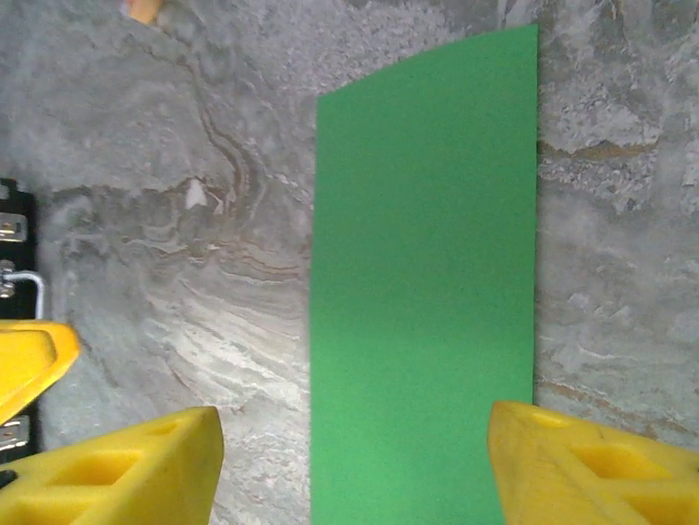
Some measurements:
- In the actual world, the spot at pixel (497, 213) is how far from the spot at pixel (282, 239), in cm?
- Roughly 10.6 centimeters in a straight line.
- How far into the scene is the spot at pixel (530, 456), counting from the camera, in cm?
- That's 7.4 centimeters.
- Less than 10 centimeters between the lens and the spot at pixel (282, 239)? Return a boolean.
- false
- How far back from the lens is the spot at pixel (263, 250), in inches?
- 8.6 inches.
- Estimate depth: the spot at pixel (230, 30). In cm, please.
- 24.0 centimeters or so.
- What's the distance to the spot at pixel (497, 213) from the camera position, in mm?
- Depth: 144 millimeters.
